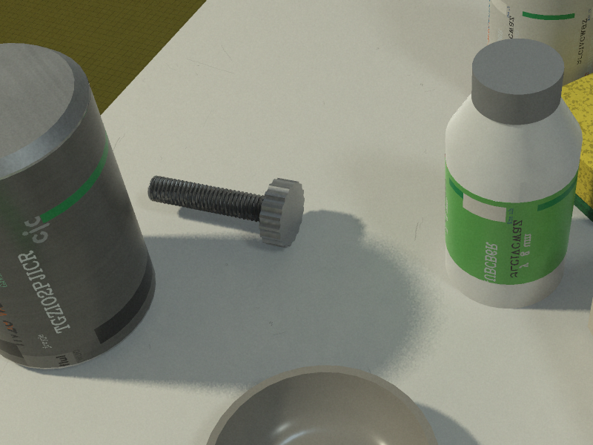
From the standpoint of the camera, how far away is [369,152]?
1.450 feet

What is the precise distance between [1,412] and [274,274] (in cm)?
12.2

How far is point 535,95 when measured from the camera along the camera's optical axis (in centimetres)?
30.5

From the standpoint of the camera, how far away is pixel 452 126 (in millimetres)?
337

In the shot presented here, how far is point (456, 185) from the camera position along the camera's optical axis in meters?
0.339

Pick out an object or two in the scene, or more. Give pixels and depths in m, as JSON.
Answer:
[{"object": "bottle", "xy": [511, 176], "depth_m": 0.321}]

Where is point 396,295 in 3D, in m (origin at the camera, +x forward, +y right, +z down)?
(0.383, 0.041, 0.030)

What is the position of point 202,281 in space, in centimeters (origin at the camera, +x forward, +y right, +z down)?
(40.0, -4.0, 2.5)

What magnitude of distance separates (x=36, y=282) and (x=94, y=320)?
3.3cm

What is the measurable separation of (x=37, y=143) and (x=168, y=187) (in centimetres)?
11.4

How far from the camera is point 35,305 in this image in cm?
34.3

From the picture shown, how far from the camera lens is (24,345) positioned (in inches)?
14.25

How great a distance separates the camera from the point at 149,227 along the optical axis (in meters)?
0.425

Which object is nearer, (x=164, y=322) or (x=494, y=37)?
(x=164, y=322)

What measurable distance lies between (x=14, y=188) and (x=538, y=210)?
0.178 metres

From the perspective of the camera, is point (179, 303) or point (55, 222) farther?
point (179, 303)

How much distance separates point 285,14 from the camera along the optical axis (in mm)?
526
